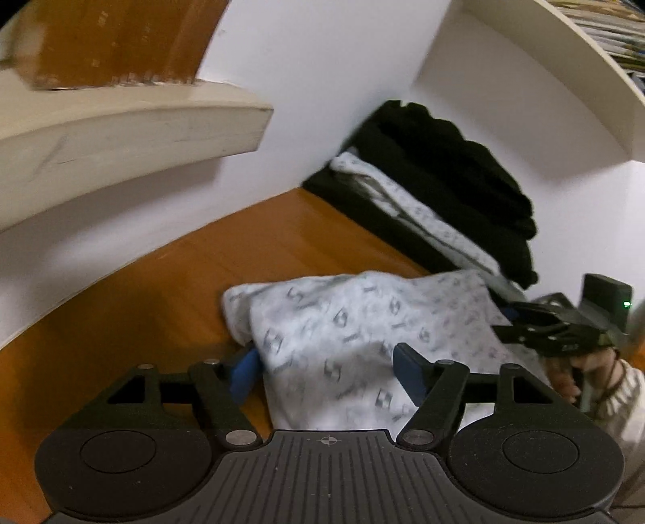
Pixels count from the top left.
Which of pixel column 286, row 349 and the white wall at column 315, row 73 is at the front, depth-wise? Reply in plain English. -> Pixel column 286, row 349.
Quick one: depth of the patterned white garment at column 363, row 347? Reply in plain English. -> It's roughly 150 mm from the lens.
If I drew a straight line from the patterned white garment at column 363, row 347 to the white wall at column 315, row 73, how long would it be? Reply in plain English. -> roughly 212 mm
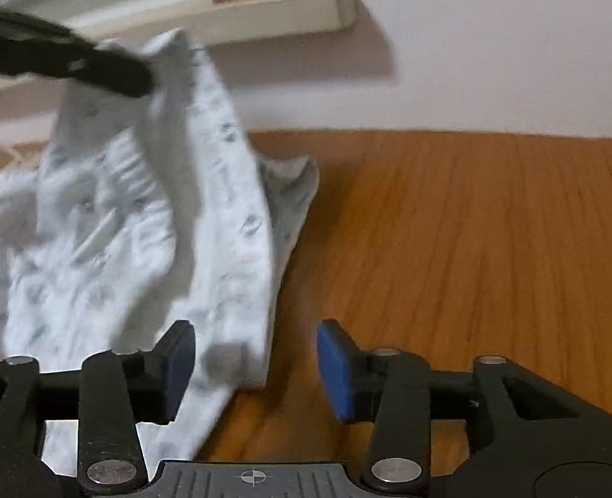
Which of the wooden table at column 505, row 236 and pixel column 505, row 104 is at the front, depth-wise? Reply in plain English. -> The wooden table at column 505, row 236.
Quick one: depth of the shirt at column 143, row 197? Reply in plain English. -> It's roughly 218 mm from the lens.
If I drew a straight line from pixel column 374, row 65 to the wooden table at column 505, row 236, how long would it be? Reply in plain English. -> roughly 173 mm
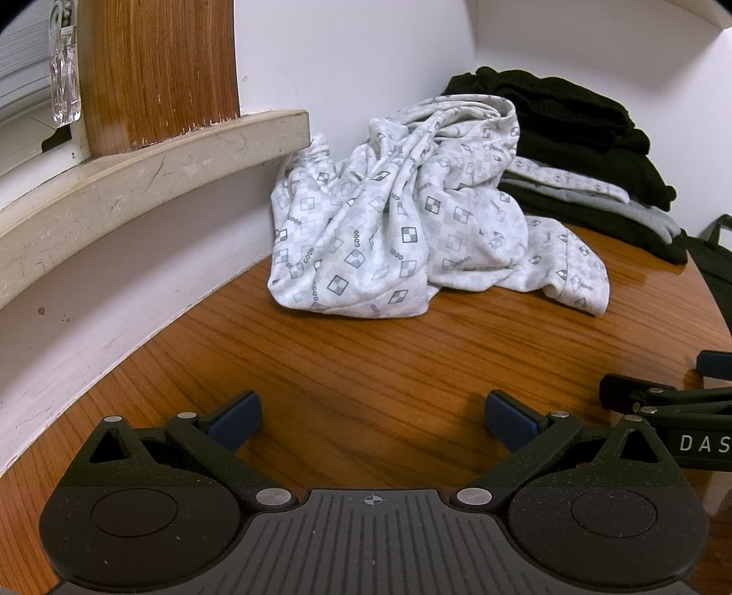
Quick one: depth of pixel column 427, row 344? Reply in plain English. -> It's roughly 181 mm from the lens.
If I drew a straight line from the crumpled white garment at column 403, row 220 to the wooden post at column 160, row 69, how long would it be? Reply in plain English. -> roughly 182 mm
